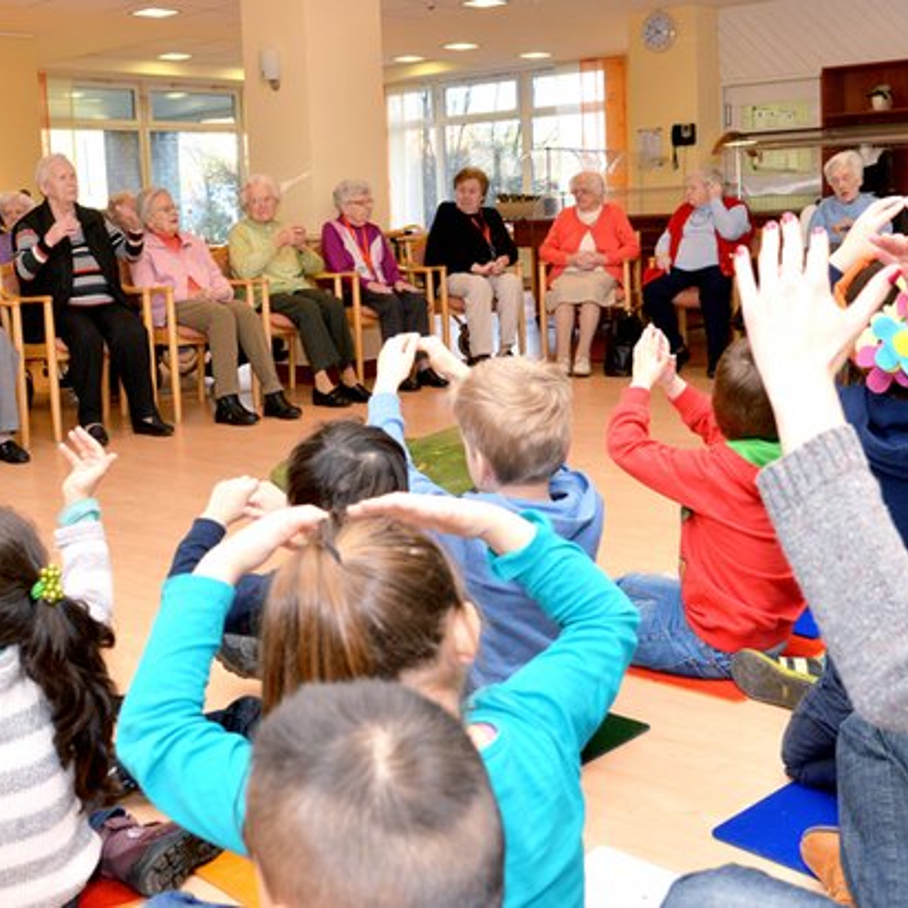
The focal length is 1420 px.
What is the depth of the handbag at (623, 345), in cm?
827.3
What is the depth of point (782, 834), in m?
2.309
